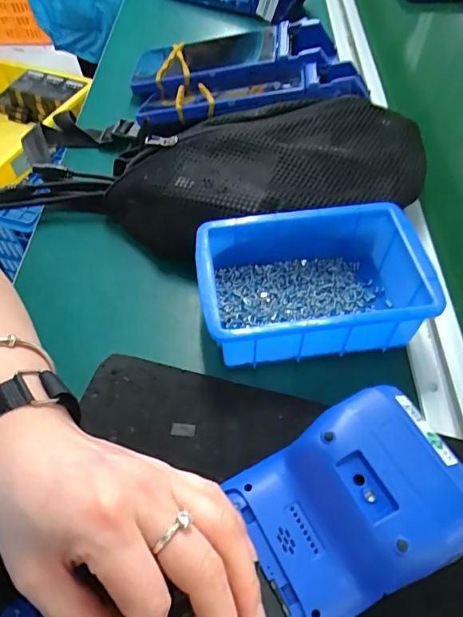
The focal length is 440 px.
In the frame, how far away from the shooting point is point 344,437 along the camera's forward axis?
0.216 m

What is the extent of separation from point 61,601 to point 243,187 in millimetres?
270

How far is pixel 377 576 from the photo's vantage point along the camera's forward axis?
0.198m

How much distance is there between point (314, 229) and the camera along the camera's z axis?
1.069 feet

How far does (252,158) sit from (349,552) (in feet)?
0.911

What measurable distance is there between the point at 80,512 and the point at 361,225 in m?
0.260

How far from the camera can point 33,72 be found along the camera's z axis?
984 millimetres

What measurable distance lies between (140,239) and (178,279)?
0.170ft

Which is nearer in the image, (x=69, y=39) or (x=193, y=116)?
(x=193, y=116)

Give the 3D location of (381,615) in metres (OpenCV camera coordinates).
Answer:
(0.071, 0.147, 0.212)

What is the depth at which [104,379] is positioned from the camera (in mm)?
293

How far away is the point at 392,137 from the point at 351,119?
0.125 ft

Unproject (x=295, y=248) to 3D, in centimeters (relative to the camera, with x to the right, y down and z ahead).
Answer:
(4.9, -4.6, 33.8)

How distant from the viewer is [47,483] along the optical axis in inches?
7.44

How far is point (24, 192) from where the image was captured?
15.15 inches

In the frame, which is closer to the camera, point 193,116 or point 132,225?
point 132,225

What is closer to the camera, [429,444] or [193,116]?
[429,444]

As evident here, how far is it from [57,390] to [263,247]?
0.175 metres

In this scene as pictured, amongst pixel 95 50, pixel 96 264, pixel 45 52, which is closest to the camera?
pixel 96 264

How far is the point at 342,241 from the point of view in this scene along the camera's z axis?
339mm

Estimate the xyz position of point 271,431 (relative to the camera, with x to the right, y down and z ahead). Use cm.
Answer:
(2.5, 7.6, 27.2)

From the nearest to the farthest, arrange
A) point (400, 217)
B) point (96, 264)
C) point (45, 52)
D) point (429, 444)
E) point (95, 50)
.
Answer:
point (429, 444) → point (400, 217) → point (96, 264) → point (95, 50) → point (45, 52)

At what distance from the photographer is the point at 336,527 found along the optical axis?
8.27 inches
